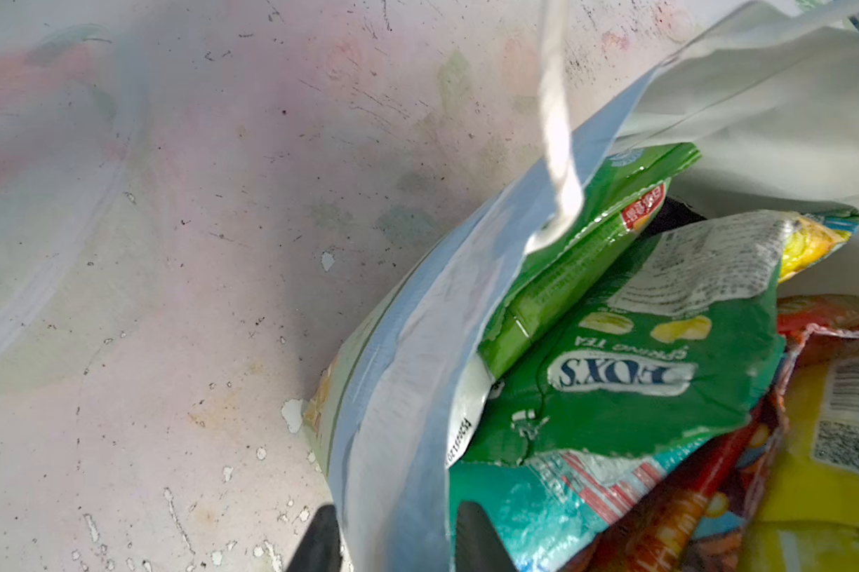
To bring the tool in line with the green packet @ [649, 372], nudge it right.
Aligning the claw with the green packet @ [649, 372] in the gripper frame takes 8.8cm to the right and 2.4cm down.
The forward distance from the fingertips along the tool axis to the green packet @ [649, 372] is 6.5cm.
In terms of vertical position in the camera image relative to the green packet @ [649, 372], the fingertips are further down.
